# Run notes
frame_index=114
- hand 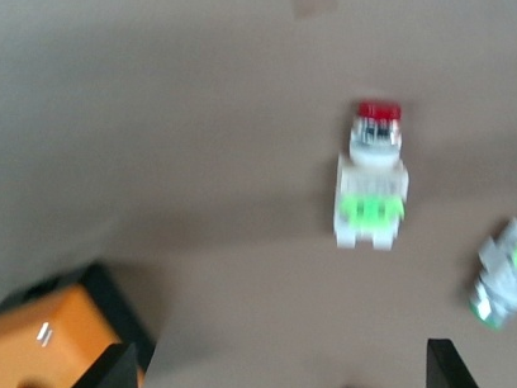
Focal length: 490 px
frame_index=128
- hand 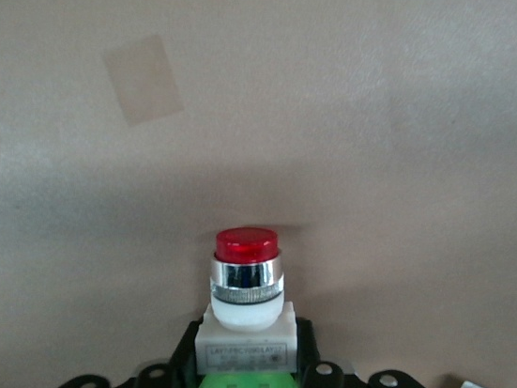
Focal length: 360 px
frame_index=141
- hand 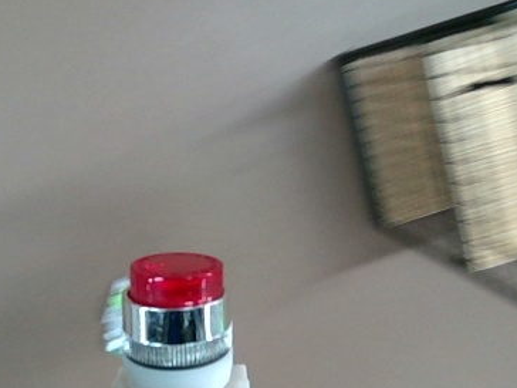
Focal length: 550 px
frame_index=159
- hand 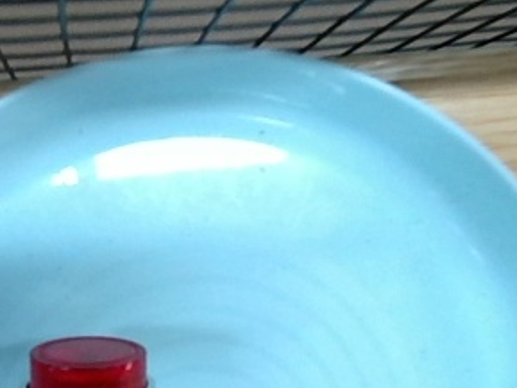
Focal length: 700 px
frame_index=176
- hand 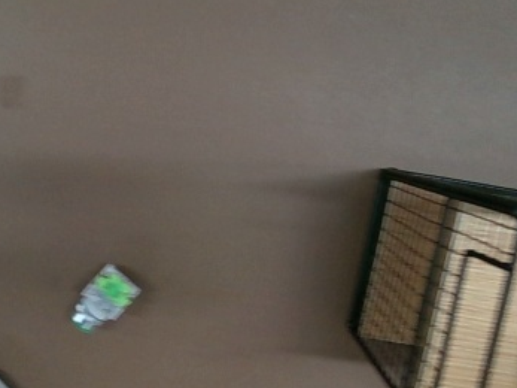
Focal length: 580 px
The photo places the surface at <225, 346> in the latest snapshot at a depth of 558 millimeters.
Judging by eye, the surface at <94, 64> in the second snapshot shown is 141 millimeters from the camera.
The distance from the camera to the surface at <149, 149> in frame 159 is 181 millimeters.
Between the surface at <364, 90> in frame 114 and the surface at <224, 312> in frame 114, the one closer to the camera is the surface at <364, 90> in frame 114.
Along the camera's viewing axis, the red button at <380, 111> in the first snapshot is 255 millimeters out.
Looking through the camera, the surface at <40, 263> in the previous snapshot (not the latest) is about 173 millimeters away.
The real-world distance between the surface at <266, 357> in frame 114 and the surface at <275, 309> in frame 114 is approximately 40 millimeters.
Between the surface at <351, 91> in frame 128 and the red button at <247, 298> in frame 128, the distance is 87 millimeters.
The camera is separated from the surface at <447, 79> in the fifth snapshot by 545 millimeters.
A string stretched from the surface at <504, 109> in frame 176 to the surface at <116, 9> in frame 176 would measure 359 millimeters.
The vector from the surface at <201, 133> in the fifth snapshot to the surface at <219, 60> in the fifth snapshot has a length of 67 millimeters.
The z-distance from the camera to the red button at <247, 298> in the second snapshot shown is 128 millimeters.
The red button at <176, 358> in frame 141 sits 130 millimeters from the camera.
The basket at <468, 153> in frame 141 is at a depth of 351 millimeters.
